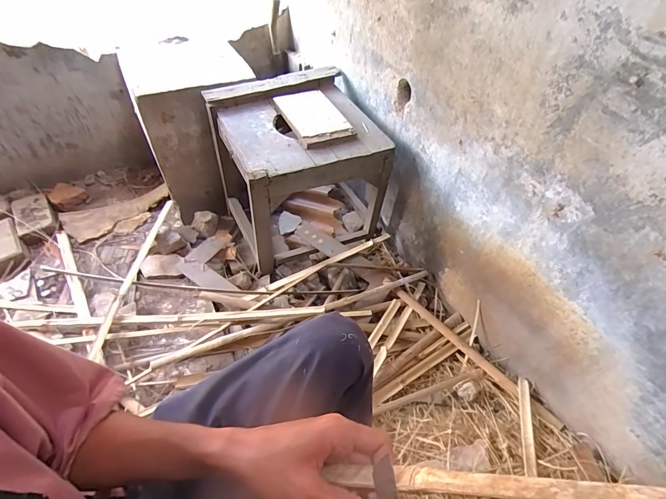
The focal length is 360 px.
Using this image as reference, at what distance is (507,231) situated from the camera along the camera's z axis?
2.764 ft

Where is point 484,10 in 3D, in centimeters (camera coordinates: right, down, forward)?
(30.0, -47.3, 70.4)

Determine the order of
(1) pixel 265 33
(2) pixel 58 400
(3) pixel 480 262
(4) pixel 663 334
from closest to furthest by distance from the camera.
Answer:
(2) pixel 58 400, (4) pixel 663 334, (3) pixel 480 262, (1) pixel 265 33

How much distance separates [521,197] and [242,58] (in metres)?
1.115

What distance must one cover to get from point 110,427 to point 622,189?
2.644 feet

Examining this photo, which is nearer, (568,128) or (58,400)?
(58,400)

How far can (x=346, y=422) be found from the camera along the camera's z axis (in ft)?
1.086

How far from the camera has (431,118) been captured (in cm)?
93.8

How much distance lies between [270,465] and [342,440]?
64 mm

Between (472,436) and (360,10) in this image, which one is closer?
(472,436)

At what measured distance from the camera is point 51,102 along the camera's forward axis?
124.8 cm

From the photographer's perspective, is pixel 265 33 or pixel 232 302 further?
pixel 265 33

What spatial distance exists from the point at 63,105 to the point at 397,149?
1.153 m

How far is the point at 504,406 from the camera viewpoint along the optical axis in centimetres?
93.7

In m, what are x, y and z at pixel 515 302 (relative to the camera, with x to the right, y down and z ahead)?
(0.457, 0.132, 0.899)

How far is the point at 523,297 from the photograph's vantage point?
2.863 feet

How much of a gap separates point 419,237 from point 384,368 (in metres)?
0.431

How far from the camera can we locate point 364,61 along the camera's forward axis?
110.2cm

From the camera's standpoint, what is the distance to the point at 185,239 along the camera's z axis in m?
1.294

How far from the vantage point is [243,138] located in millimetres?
1004

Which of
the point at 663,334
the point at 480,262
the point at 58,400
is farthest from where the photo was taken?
the point at 480,262

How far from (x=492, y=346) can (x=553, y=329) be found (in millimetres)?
232

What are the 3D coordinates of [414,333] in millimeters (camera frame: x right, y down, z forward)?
(243, 251, 1078)
